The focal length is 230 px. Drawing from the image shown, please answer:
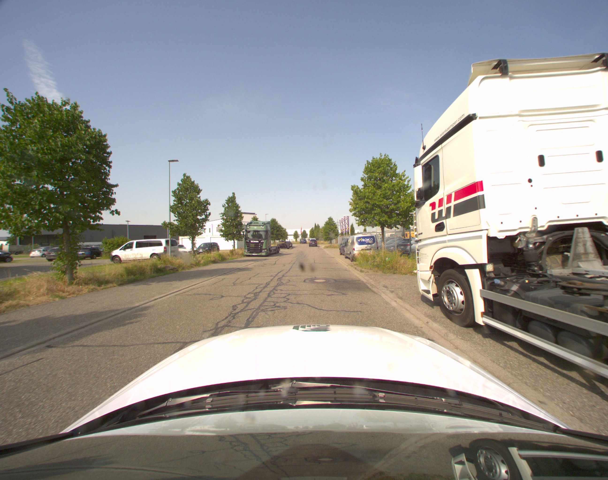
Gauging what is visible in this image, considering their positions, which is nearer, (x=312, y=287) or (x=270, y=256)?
(x=312, y=287)

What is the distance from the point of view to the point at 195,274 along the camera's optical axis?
36.3ft

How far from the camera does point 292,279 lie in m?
8.75

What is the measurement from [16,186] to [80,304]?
367cm

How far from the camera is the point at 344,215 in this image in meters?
43.1

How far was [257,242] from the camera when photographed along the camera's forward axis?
2353cm

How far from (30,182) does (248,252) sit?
1666 centimetres

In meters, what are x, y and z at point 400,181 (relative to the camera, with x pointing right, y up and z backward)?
(3.81, 2.32, -9.44)

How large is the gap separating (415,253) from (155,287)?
329 inches

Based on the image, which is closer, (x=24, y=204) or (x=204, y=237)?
(x=24, y=204)

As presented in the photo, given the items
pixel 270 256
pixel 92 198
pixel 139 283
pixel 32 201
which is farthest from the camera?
pixel 270 256

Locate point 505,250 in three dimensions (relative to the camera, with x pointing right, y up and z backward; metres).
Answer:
(3.19, -0.19, -3.68)

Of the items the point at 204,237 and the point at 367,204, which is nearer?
the point at 367,204

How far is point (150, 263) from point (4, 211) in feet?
16.4

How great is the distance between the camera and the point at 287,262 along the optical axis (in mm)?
16126

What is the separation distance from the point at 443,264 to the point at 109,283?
10690mm

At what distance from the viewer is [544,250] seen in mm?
3434

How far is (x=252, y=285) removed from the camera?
7861 millimetres

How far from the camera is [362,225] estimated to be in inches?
460

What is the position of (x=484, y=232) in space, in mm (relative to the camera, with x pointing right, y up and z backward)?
(2442, 83, -3148)

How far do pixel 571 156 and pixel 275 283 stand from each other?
739 centimetres

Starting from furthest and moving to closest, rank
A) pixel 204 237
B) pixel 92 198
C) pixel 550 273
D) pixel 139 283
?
pixel 204 237, pixel 139 283, pixel 92 198, pixel 550 273

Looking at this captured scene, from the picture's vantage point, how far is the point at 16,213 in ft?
22.6
